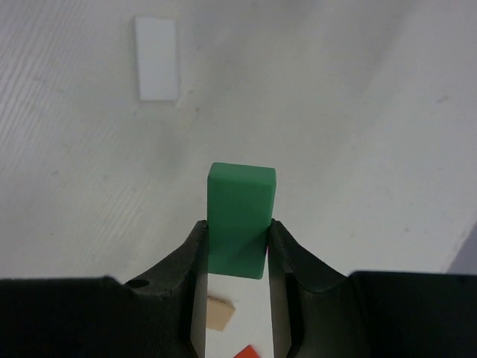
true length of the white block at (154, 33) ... 57 millimetres
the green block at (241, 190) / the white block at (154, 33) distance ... 158 millimetres
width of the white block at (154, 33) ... 28 millimetres
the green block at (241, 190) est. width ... 28 millimetres
